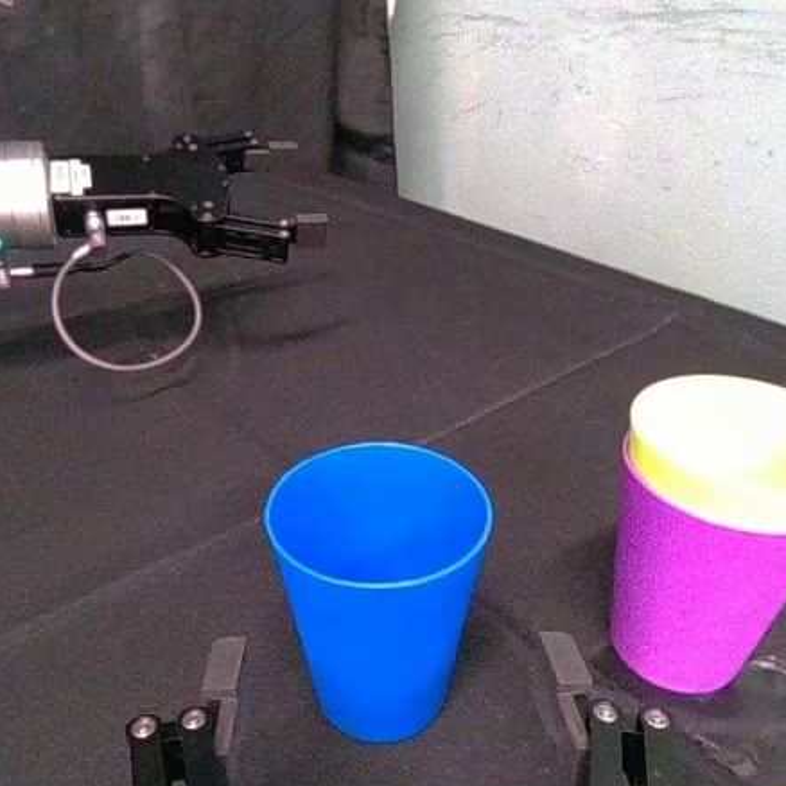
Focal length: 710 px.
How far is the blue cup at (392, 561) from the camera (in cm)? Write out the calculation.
True span ≈ 9.2 cm
Edges: (357, 445), (438, 713)
Span in pixels = √((438 - 357)² + (713 - 445)²) = 280 px
Depth = focal length × true span / span in pixels = 710 × 9.2 / 280 = 23.3 cm
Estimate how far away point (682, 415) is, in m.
0.217
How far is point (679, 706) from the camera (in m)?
0.235
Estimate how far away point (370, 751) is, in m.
0.226
